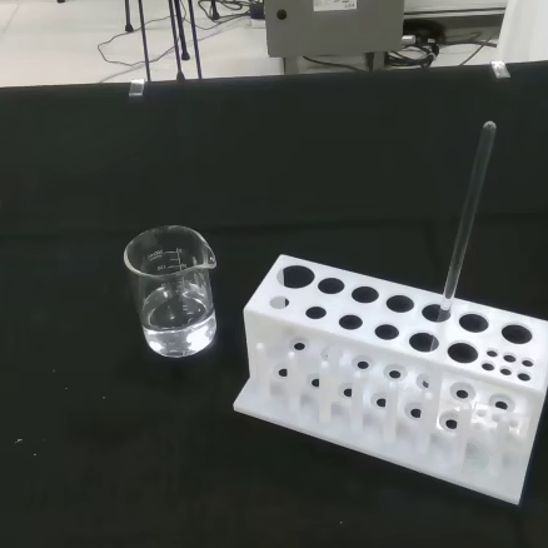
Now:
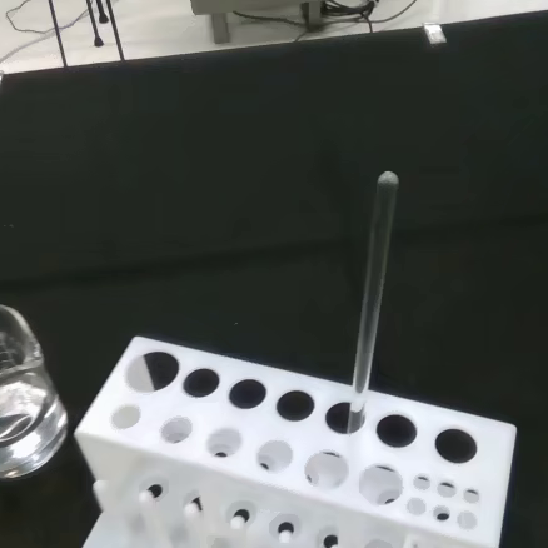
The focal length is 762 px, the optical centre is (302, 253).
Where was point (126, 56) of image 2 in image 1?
hidden
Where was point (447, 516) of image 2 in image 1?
[510, 372]
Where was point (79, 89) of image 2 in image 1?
[208, 96]
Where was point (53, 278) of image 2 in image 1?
[197, 229]
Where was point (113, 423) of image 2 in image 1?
[270, 305]
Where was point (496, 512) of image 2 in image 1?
[544, 373]
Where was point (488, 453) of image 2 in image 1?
[540, 339]
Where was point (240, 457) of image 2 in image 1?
[362, 330]
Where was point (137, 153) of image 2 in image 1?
[257, 145]
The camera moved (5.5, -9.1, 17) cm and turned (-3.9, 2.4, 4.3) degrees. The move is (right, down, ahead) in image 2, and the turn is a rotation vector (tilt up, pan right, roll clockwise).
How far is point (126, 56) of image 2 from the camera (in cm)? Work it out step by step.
Match in image 1: hidden, so can't triangulate
Estimated depth ~ 235.7 cm
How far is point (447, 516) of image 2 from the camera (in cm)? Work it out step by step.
Match in image 1: (510, 372)
Lens distortion: small
Corrected for the turn = (510, 372) rotated by (3.9, -2.4, -4.3) degrees = (481, 304)
Shift in y = 304 - 516 = -212 px
Pixels from centre = 304 - 253 = 51 px
Depth = (focal length * move down - pixels from centre * move ahead) / shift = (762 * (-9.1) - 51 * 17) / (-212) = (-6934.2 - 867) / (-212) = -7801.2 / (-212) = 36.8 cm
